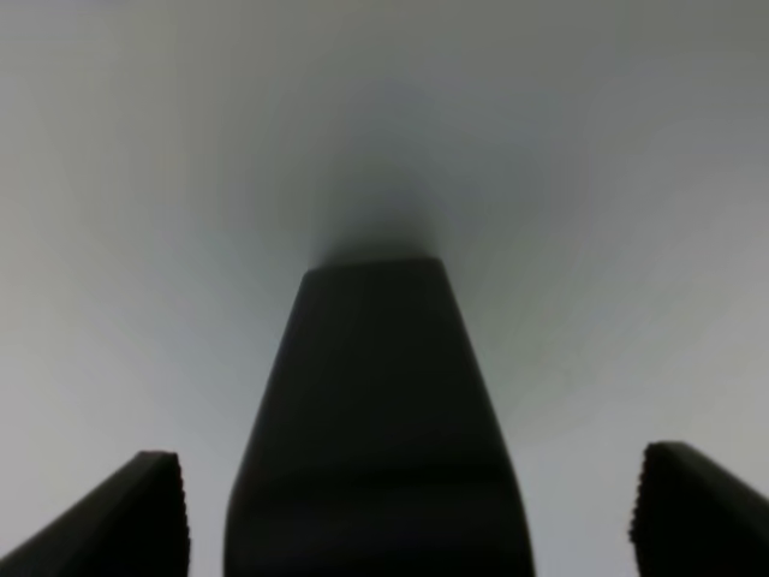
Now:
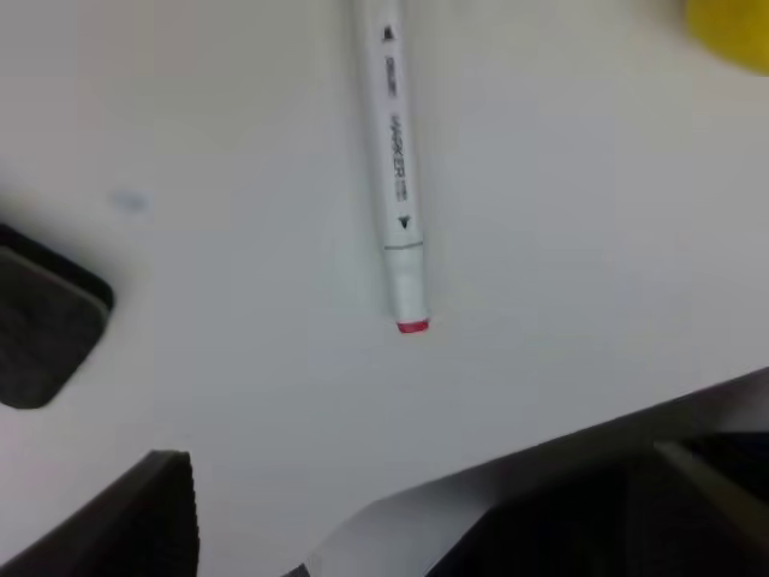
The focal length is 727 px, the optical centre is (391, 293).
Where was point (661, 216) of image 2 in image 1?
out of view
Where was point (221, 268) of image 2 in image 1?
out of view
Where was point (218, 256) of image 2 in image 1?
out of view
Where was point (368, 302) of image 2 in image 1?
out of view
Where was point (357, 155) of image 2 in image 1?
out of view
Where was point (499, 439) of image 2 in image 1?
out of view
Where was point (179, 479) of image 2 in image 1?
on the gripper
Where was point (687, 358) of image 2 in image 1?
out of view
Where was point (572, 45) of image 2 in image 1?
out of view
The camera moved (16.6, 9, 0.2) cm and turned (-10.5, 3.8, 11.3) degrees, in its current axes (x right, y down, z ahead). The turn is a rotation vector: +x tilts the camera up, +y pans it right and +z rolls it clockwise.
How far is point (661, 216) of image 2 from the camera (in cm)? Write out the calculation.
Match in image 1: out of view, so can't triangulate
Depth by eye ~ 29.5 cm
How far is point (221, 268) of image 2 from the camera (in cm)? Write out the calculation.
Match in image 1: out of view, so can't triangulate
Depth by eye ~ 27.2 cm
